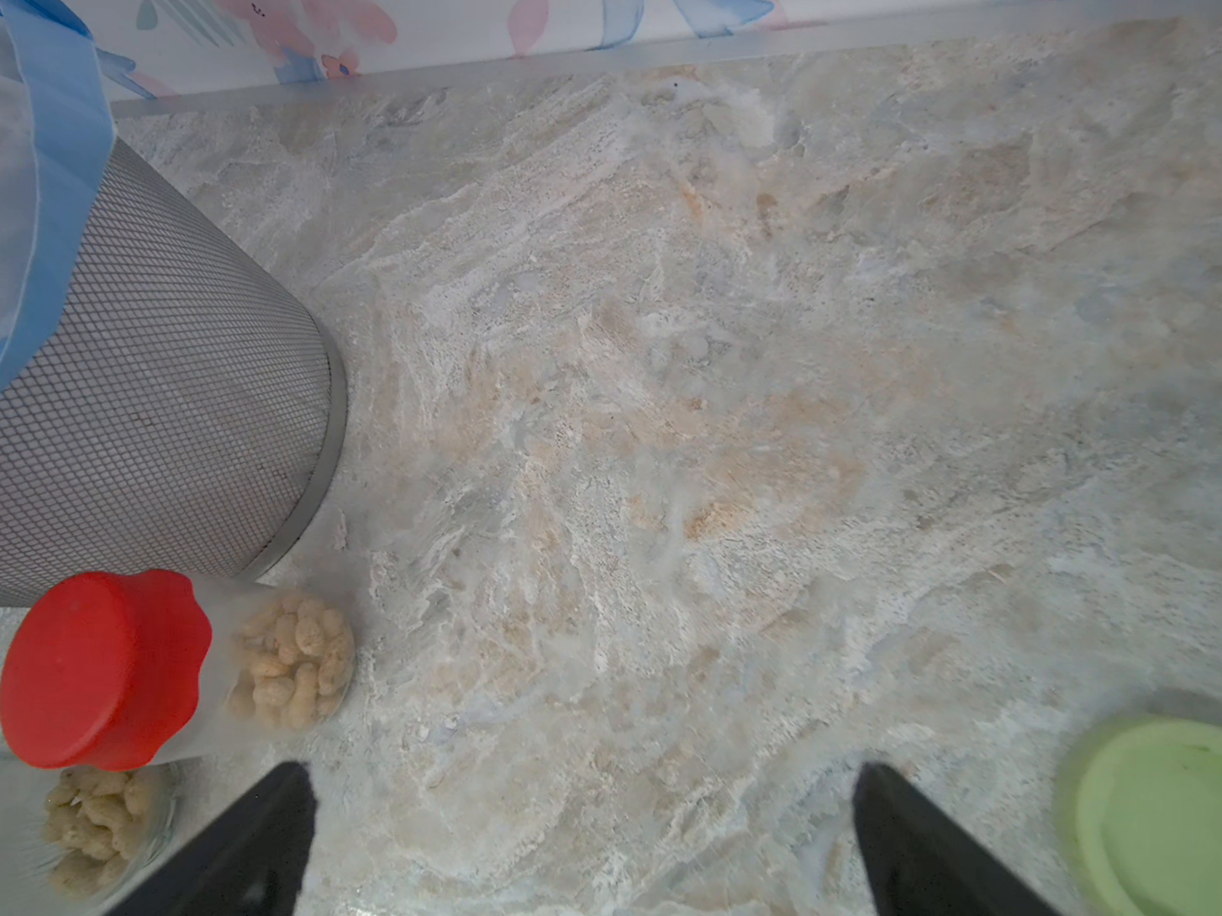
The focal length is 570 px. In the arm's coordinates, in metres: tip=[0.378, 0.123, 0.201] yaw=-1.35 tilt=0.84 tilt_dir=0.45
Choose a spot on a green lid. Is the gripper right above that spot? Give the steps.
Green lid: at (1206, 846)
Spot straight below the gripper: (692, 727)
Error right in the image ≈ 0.186 m
Error up in the image ≈ -0.035 m
Image right, in the arm's axes = (cos(yaw), sin(yaw)) = (cos(-1.35), sin(-1.35)) = (0.219, -0.976)
Image up, in the arm's axes = (-sin(yaw), cos(yaw)) = (0.976, 0.219)
Move = error right × image right + error up × image up = 0.186 × (0.219, -0.976) + (-0.035) × (0.976, 0.219) = (0.007, -0.189) m
Goal = tip + move = (0.378, 0.123) + (0.007, -0.189) = (0.385, -0.066) m
Length of the move = √(0.007² + (-0.189)²) = 0.189 m
Lined up (within 0.02 m)? 0.189 ≥ 0.02, so no
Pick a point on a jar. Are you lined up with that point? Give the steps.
Jar: at (158, 665)
Spot straight below the gripper: (692, 727)
Error right in the image ≈ -0.185 m
Error up in the image ≈ 0.022 m
Image right, in the arm's axes = (cos(yaw), sin(yaw)) = (cos(-1.35), sin(-1.35)) = (0.219, -0.976)
Image up, in the arm's axes = (-sin(yaw), cos(yaw)) = (0.976, 0.219)
Move = error right × image right + error up × image up = -0.185 × (0.219, -0.976) + 0.022 × (0.976, 0.219) = (-0.019, 0.185) m
Goal = tip + move = (0.378, 0.123) + (-0.019, 0.185) = (0.359, 0.308) m
Length of the move = √((-0.019)² + 0.185²) = 0.186 m
Lined up (within 0.02 m)? 0.186 ≥ 0.02, so no
